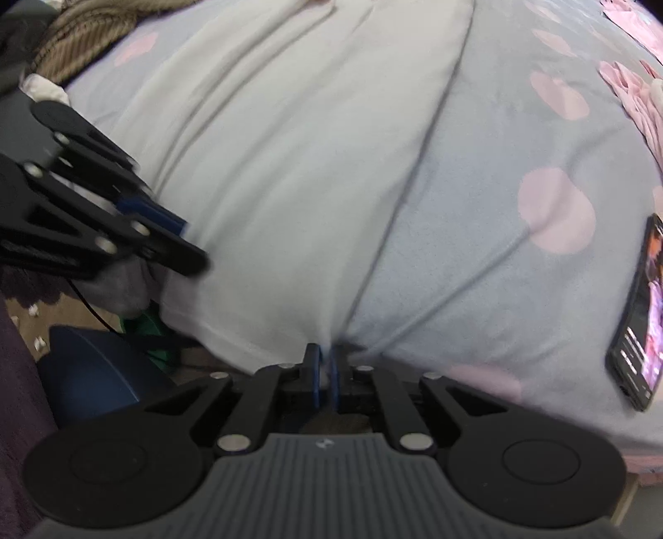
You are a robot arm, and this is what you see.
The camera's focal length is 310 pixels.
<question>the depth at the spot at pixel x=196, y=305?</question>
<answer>0.179 m.</answer>
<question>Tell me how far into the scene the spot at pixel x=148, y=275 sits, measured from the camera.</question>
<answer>0.195 m.</answer>
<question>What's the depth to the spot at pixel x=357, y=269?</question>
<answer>0.157 m.</answer>
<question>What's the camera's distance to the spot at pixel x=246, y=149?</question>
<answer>0.183 m.</answer>
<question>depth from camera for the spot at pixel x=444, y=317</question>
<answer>0.150 m.</answer>
